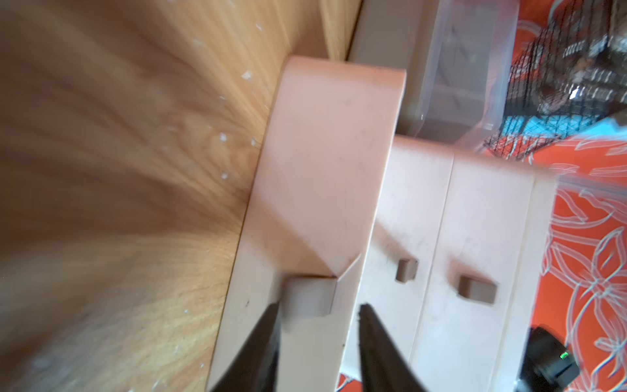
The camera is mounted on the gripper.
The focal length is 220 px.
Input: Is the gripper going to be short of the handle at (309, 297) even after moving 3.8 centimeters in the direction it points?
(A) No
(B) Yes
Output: (A)
